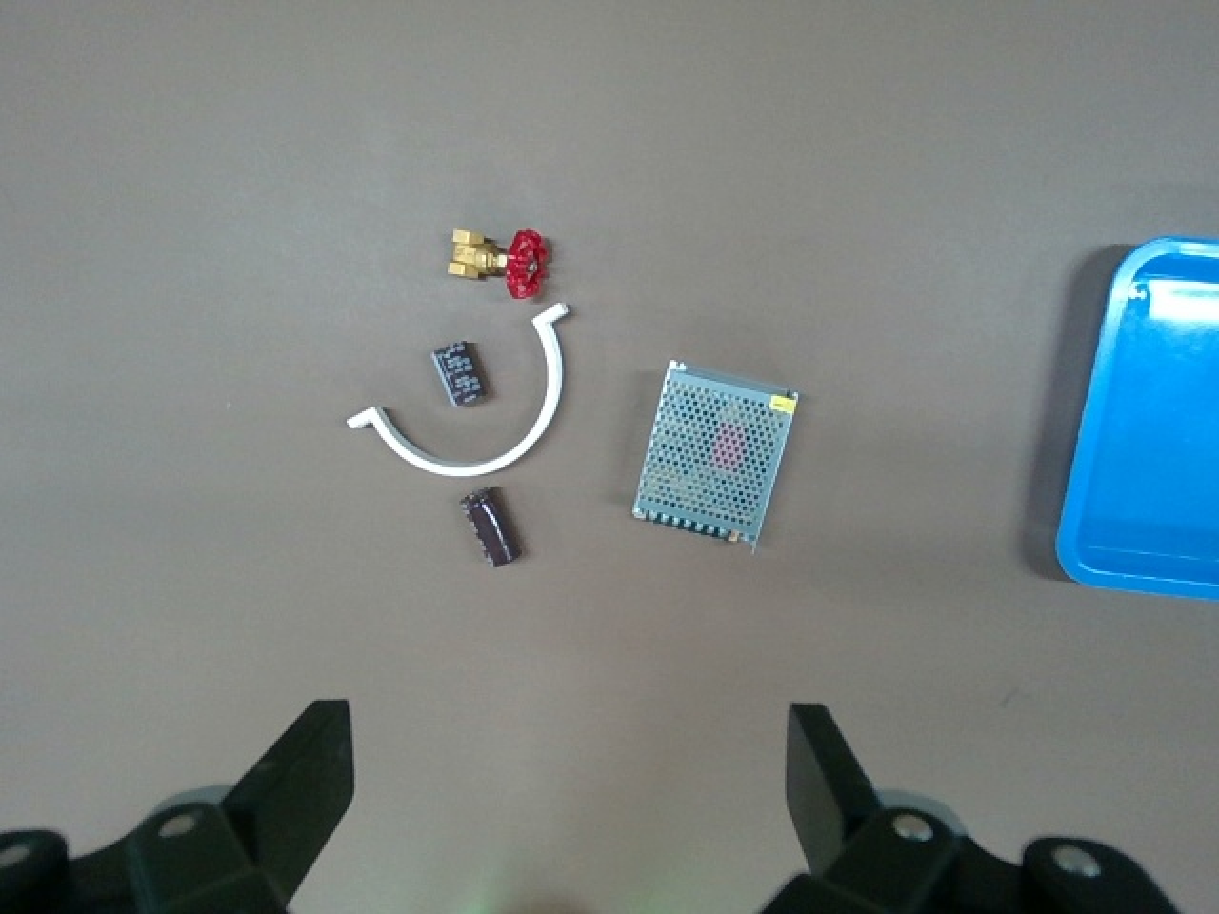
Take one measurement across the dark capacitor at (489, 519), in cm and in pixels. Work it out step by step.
Real size: about 6.4 cm
Opposite edges: (477, 492), (510, 563)
Size in pixels = sqrt((510 - 477)^2 + (563 - 492)^2) = 78 px
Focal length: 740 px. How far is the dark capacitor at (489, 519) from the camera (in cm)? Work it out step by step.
Distance from the camera = focal length * real size / size in pixels = 740 * 6.4 / 78 = 60.7 cm
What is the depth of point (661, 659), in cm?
63.5
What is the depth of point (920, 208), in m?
0.56
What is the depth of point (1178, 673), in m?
0.61
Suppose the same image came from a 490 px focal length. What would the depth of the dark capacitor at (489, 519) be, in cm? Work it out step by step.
Distance from the camera = focal length * real size / size in pixels = 490 * 6.4 / 78 = 40.2 cm
